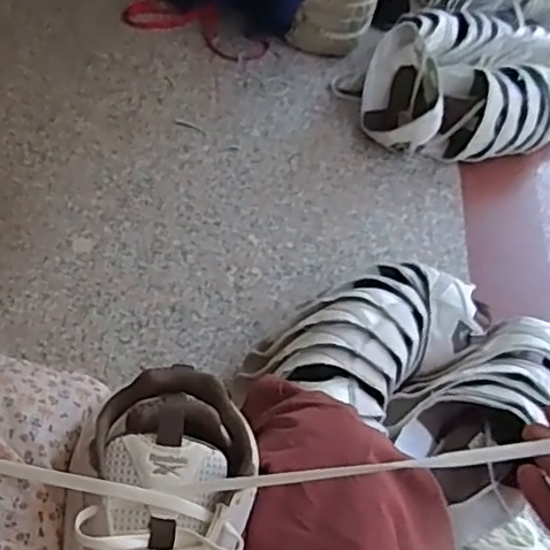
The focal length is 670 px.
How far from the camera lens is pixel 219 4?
1.515 meters

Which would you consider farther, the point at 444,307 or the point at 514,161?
the point at 514,161

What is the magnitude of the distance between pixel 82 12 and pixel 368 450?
1310 millimetres

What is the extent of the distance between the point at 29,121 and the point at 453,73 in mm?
803

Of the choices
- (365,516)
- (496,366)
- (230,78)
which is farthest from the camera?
(230,78)

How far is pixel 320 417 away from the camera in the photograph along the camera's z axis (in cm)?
48.0

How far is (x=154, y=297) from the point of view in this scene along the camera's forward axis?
1.033m

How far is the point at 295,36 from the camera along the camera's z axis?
148.1 cm

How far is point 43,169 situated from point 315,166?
50.2cm

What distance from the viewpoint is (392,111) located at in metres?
1.357

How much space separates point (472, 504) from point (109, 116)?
906 mm

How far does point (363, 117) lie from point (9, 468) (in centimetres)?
113.4

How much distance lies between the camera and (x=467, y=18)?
149.4 centimetres

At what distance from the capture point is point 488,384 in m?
0.912

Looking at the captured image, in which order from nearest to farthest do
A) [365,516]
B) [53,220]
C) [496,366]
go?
[365,516]
[496,366]
[53,220]

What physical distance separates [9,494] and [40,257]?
2.320ft

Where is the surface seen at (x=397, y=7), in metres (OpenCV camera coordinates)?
(0.242, -0.566, 1.568)

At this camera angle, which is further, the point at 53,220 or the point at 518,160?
the point at 518,160

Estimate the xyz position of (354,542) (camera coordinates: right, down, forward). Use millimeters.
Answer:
(47, 166, 417)

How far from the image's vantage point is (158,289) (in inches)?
41.04

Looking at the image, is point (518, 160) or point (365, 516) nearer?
point (365, 516)

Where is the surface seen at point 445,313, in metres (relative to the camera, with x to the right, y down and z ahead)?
(0.221, 0.057, 0.970)

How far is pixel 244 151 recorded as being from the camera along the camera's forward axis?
1285mm
